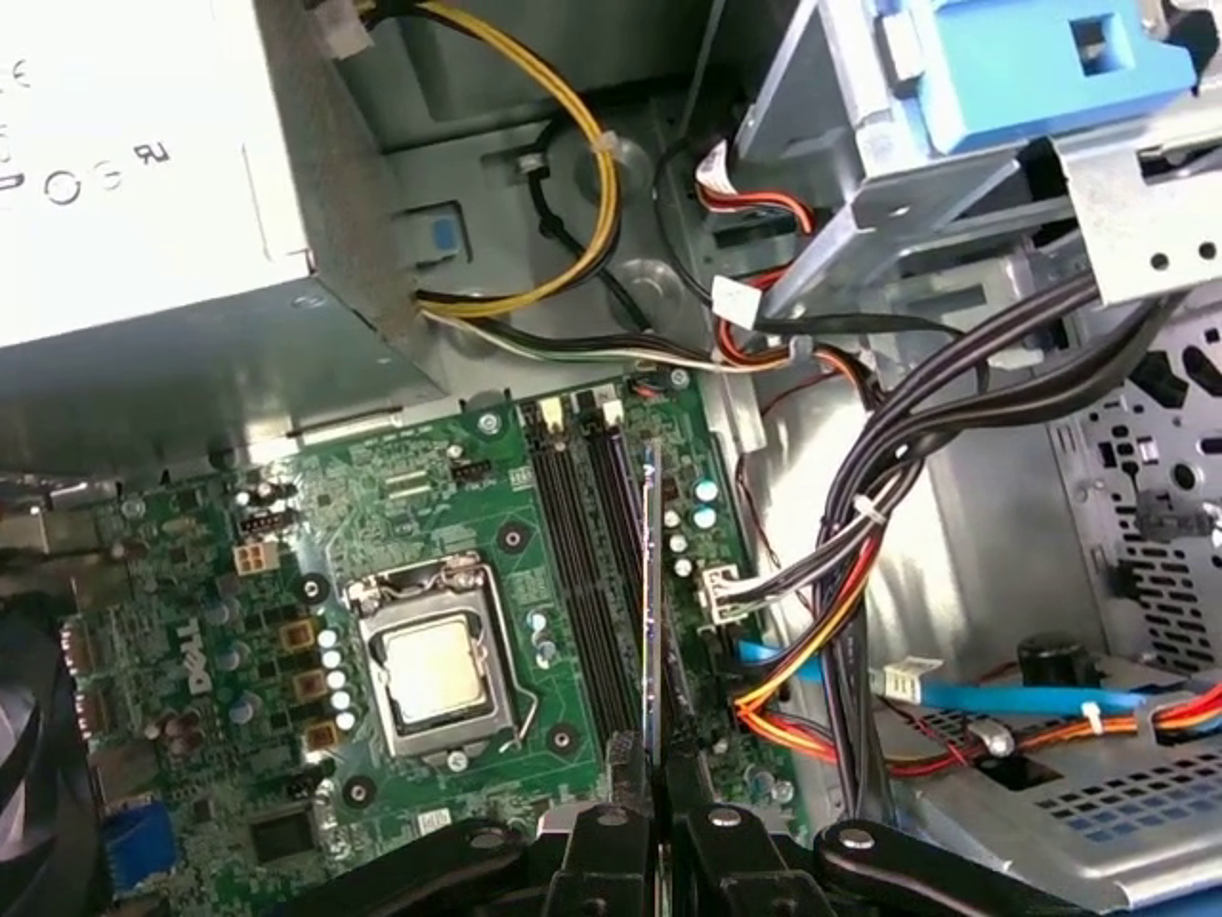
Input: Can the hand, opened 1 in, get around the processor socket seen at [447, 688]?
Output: no
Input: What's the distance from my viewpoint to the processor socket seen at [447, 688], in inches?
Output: Looks like 10.6 in.
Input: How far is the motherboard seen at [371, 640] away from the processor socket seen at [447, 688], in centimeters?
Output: I get 3.2 cm.
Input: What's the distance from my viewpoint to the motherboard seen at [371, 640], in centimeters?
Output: Maybe 26.9 cm.
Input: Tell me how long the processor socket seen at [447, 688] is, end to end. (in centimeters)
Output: It measures roughly 7.0 cm.
